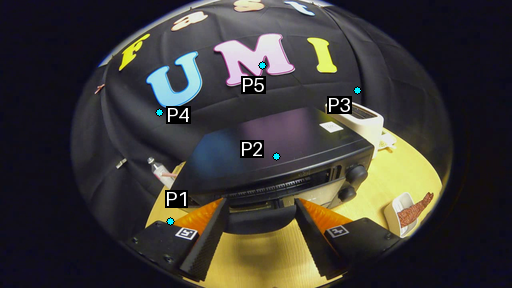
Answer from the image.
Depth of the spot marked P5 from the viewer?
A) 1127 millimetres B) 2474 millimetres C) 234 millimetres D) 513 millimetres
D
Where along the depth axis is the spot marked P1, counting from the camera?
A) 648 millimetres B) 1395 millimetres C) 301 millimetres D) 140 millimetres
C
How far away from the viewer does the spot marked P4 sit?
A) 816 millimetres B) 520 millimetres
B
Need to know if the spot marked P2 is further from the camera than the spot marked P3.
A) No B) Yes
A
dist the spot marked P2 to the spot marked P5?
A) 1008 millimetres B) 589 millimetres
B
